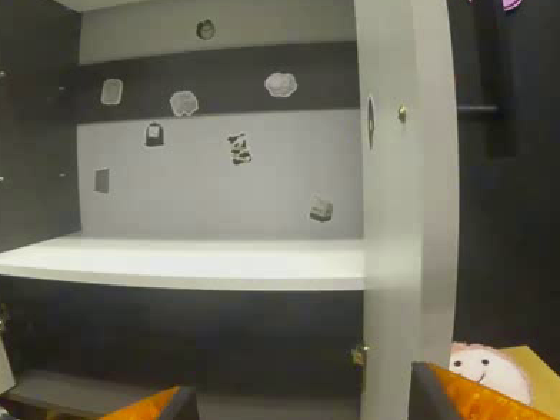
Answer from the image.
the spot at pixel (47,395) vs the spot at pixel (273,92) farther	spot at pixel (273,92)
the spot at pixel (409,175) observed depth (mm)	198
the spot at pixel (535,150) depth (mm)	783
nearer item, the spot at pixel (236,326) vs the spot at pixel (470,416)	spot at pixel (470,416)
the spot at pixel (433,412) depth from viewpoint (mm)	116
